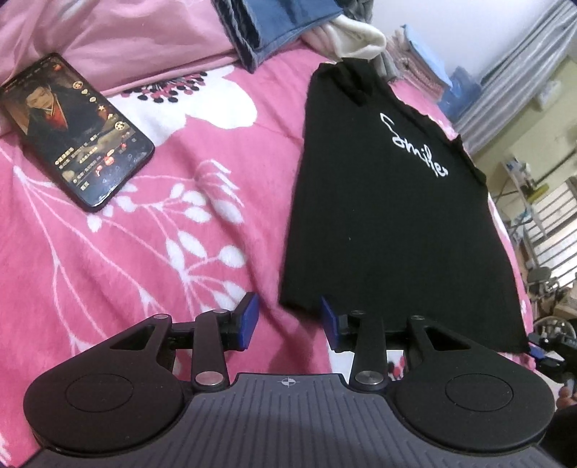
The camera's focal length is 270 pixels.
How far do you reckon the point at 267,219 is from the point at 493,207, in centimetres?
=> Around 63.4 cm.
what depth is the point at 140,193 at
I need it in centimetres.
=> Close to 16.2 cm.
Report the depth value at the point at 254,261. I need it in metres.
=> The point at 254,261 sits about 0.172 m away.
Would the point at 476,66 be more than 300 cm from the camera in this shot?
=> nope
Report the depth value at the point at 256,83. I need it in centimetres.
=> I'd say 29.4 cm.
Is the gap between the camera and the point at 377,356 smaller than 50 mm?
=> nope
